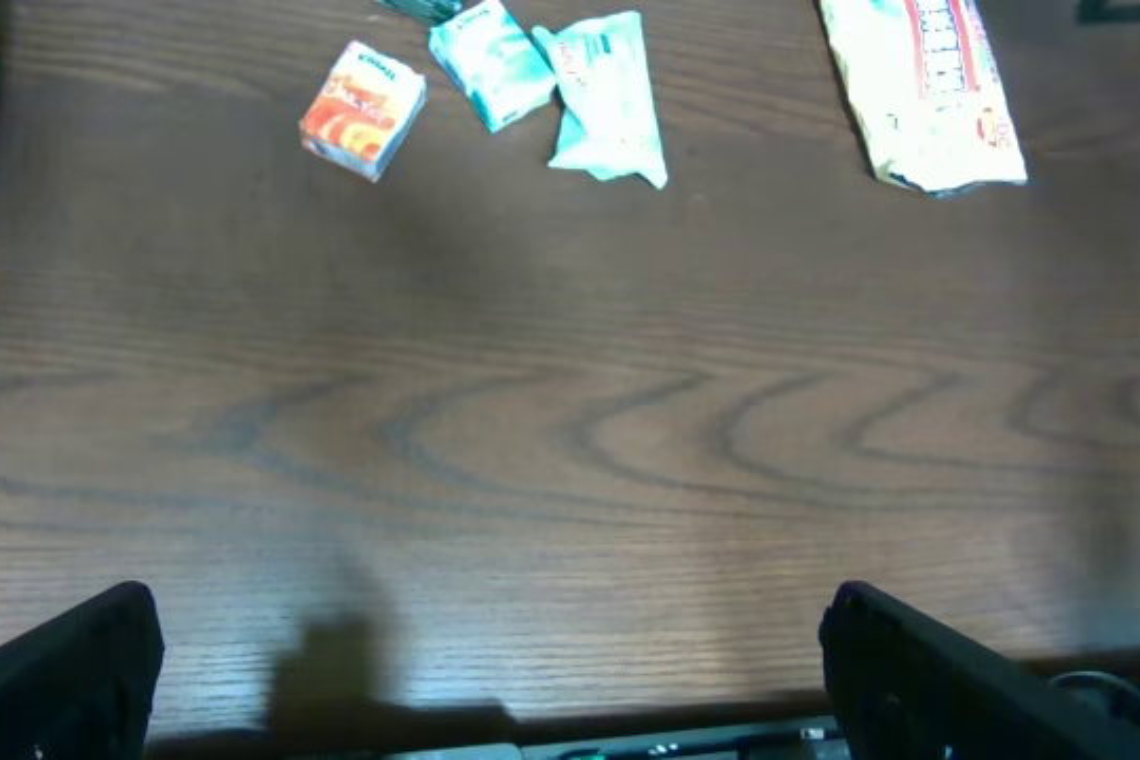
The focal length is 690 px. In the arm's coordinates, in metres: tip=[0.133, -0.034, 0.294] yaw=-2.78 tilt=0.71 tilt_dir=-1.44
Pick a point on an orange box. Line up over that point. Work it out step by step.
Orange box: pixel (374, 93)
Spot straight below the gripper: (376, 565)
Offset right in the picture ~ -0.014 m
Offset up in the picture ~ 0.281 m
Picture right, in the arm's axes = (cos(yaw), sin(yaw)) = (cos(-2.78), sin(-2.78)) = (-0.935, -0.354)
Picture up, in the arm's axes = (-sin(yaw), cos(yaw)) = (0.354, -0.935)
Move = offset right * picture right + offset up * picture up = -0.014 * (-0.935, -0.354) + 0.281 * (0.354, -0.935) = (0.113, -0.258) m
New position = tip + move = (0.133, -0.034) + (0.113, -0.258) = (0.246, -0.292) m
Length of the move = sqrt(0.113**2 + (-0.258)**2) = 0.282 m
Lined up to begin with (within 0.02 m)? 0.282 >= 0.02, so no
